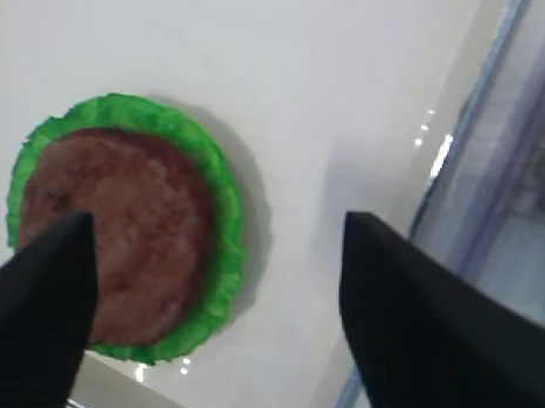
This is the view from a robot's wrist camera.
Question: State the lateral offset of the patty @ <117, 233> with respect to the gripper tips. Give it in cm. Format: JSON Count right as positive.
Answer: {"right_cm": -3.9}

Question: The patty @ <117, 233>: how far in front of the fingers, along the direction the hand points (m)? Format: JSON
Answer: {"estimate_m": 0.090}

